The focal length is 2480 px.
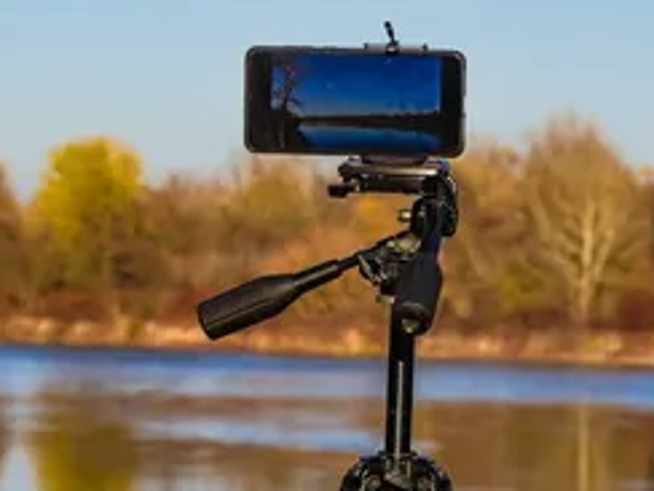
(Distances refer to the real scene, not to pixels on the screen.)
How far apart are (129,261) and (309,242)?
2828 mm

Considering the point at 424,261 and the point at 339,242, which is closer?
the point at 424,261

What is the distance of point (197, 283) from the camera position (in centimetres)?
3762

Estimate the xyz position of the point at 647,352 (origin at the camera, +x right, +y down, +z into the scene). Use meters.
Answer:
(4.19, 1.40, 32.40)

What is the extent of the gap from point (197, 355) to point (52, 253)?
25.9ft

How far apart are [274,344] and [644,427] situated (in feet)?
52.2

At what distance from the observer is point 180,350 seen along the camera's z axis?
1354 inches

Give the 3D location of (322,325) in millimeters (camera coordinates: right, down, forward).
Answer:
(-53, 1076, 33322)

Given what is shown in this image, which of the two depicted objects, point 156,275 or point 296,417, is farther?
point 156,275

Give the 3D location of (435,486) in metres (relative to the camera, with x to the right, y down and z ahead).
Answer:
(0.13, 0.29, 3.03)

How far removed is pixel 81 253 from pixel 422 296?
3693cm

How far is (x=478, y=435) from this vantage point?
15.5m

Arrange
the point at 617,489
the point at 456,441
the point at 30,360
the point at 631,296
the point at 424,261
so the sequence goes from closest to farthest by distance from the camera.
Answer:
1. the point at 424,261
2. the point at 617,489
3. the point at 456,441
4. the point at 30,360
5. the point at 631,296

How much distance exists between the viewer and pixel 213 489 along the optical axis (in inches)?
437

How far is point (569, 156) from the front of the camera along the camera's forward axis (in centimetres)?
3882

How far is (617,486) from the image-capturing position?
11.9 meters

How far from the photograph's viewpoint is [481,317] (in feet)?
117

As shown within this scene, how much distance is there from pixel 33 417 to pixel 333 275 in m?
13.8

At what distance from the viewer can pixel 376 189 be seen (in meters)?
3.02

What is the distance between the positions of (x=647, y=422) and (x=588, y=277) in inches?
716

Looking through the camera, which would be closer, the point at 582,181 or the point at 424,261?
the point at 424,261

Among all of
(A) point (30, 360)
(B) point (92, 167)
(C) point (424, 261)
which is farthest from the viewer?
(B) point (92, 167)

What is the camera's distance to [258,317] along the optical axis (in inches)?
113
